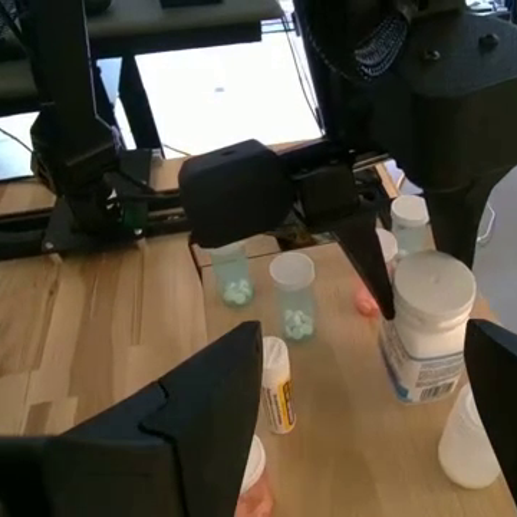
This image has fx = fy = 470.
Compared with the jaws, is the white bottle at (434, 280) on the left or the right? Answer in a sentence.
In this image, the white bottle at (434, 280) sits on the gripper's right.
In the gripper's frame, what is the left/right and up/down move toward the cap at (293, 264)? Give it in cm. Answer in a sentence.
The alignment correction needed for the cap at (293, 264) in the tool frame is 3.0 cm to the left and 4.4 cm down.
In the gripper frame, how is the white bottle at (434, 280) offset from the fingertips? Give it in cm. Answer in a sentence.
The fingertips will meet the white bottle at (434, 280) after a gripper-frame move of 3.9 cm to the right, 2.9 cm down and 10.3 cm forward.
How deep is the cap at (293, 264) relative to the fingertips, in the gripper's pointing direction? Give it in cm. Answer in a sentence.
Only counting the approach direction, the cap at (293, 264) is forward of the fingertip plane by 16.3 cm.
